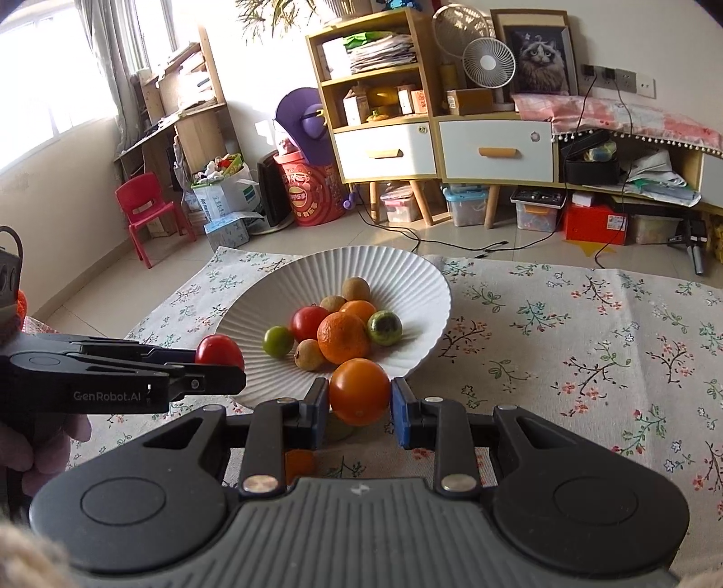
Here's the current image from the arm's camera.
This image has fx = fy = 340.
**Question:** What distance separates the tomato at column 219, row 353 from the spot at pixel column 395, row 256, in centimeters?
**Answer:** 19.8 cm or so.

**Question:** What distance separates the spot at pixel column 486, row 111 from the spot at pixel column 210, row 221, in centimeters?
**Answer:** 131.5 cm or so.

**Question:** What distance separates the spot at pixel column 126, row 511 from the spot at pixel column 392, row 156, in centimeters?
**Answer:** 117.5 cm or so.

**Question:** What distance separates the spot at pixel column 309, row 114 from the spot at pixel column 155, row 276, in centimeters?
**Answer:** 108.9 cm or so.

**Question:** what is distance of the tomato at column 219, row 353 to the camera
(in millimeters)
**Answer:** That's 197 mm.

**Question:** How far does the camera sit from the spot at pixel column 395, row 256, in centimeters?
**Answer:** It's roughly 33.0 cm from the lens.

